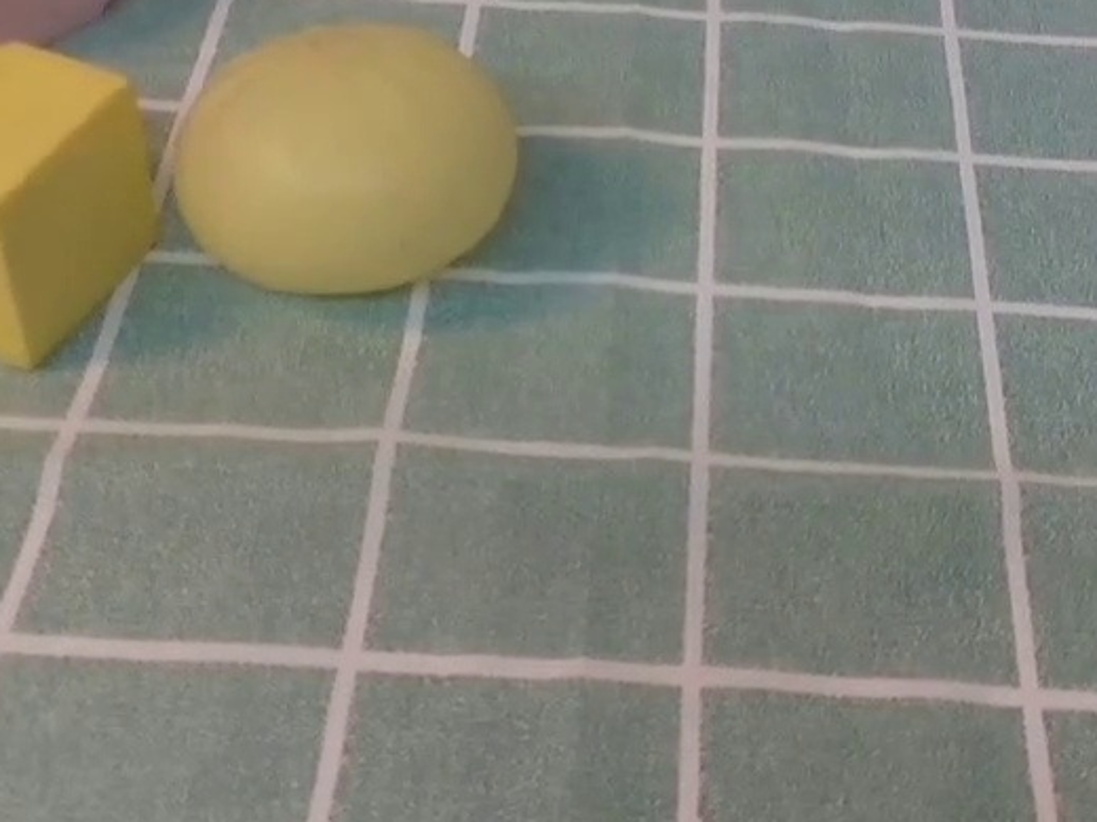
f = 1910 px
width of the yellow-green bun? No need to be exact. 0.06 metres
